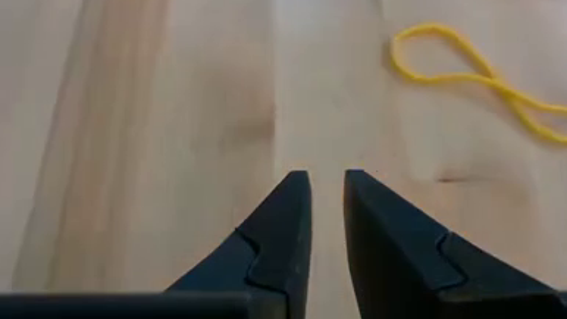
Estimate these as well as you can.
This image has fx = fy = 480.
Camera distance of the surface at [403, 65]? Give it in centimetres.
18.5 cm
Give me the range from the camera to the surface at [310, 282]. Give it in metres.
0.145 m
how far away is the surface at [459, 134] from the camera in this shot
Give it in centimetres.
17.3 cm
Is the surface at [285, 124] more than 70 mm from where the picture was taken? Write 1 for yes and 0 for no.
1
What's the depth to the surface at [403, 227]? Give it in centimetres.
7.8 cm
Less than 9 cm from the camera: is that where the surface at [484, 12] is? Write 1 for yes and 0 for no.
0
